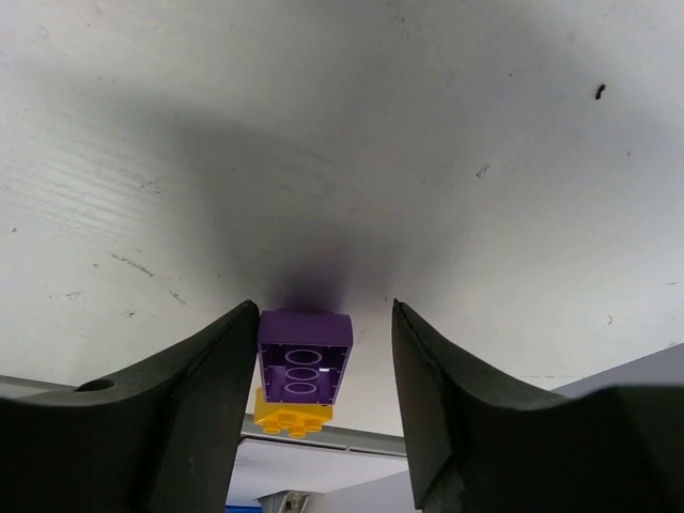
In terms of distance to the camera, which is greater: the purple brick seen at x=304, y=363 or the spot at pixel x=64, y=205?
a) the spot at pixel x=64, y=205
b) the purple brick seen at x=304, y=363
b)
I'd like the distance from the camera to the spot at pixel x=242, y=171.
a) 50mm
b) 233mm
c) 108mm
c)
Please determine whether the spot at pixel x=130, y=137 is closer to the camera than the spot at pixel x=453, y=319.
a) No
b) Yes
b)
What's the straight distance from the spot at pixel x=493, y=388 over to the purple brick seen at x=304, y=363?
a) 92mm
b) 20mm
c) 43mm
a)
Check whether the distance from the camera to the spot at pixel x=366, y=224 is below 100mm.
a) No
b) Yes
a)
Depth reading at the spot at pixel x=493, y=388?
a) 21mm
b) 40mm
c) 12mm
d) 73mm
d)
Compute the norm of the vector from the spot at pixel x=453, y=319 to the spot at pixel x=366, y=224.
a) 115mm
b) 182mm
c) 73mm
c)
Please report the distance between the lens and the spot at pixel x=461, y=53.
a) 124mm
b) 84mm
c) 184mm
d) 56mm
b)
